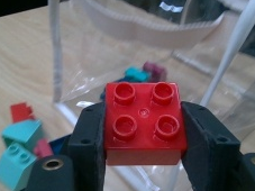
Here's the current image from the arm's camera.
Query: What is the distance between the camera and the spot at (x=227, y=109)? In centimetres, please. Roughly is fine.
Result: 35 cm
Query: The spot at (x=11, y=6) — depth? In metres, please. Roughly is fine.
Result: 1.24 m
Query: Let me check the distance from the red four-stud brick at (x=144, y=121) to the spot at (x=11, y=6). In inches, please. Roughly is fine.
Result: 54 in
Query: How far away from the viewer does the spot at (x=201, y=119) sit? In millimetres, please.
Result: 87 mm
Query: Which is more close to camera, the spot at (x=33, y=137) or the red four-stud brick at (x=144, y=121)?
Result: The red four-stud brick at (x=144, y=121)
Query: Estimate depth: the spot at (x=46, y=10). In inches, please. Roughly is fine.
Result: 23 in
